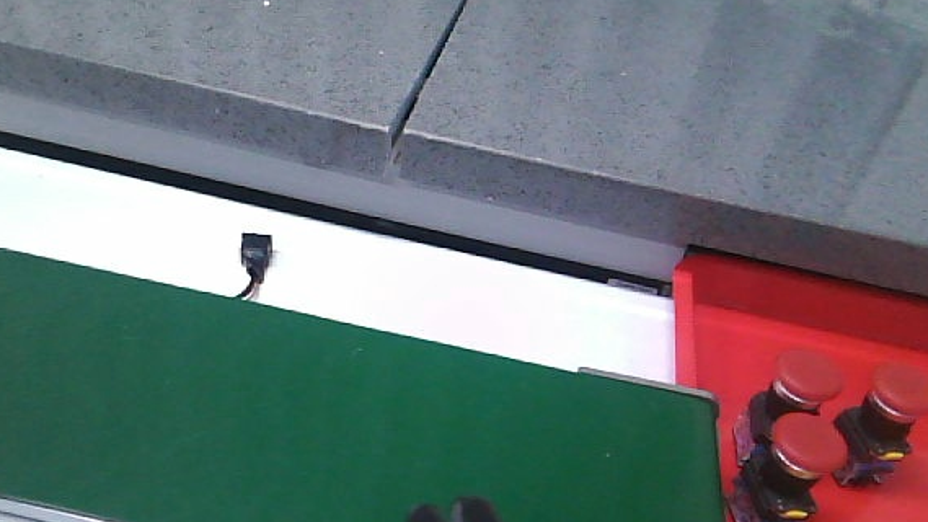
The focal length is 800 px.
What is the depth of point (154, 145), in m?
0.611
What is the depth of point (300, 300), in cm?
55.5
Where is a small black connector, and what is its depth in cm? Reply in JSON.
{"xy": [256, 247], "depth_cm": 56.8}
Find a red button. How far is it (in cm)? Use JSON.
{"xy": [806, 439], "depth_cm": 41.5}
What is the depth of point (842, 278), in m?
0.564
